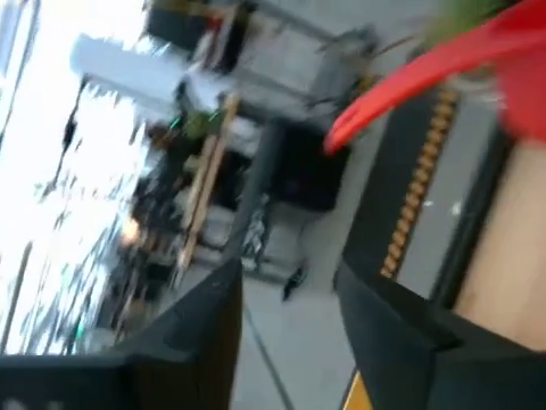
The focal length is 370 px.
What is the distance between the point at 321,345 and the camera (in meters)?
2.152

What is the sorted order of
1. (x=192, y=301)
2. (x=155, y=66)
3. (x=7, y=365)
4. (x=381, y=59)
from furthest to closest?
(x=155, y=66) > (x=381, y=59) > (x=192, y=301) > (x=7, y=365)

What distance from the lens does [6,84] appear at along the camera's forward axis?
2922 mm

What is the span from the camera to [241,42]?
2.728 m

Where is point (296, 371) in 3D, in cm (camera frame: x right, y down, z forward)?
(14.6, 105.4, 231.6)

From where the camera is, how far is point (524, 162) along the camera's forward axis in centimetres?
35.7

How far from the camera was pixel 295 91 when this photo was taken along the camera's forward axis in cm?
306.7

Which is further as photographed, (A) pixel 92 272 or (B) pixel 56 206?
(A) pixel 92 272

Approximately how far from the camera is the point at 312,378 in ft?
6.989

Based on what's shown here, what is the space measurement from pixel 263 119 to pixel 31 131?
81.29 inches

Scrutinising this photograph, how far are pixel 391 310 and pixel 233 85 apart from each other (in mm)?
3078

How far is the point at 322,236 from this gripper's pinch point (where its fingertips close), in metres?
2.437

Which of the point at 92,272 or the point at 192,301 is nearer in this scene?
the point at 192,301

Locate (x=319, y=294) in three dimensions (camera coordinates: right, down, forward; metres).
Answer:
(0.289, 0.564, 2.331)

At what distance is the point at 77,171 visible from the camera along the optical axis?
3291 mm

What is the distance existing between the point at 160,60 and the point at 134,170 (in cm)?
101.2

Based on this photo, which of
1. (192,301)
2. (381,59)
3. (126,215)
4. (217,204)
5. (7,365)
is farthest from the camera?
(126,215)

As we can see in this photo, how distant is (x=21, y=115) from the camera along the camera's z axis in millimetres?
3038

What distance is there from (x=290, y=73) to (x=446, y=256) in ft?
9.417

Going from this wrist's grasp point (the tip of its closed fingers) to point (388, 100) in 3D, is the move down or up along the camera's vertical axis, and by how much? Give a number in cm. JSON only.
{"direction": "up", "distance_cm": 5.9}

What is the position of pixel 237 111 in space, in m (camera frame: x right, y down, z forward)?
(-0.254, -0.660, 2.593)

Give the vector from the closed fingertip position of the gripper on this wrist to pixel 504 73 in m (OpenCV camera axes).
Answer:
(0.071, -0.064, 0.016)

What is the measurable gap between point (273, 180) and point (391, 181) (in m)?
0.788

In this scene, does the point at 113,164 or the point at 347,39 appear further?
the point at 113,164

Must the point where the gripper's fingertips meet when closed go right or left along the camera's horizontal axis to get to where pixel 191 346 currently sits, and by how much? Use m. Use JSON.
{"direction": "left", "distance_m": 0.020}

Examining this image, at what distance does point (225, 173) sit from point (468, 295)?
2536 mm

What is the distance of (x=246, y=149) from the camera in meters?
2.820
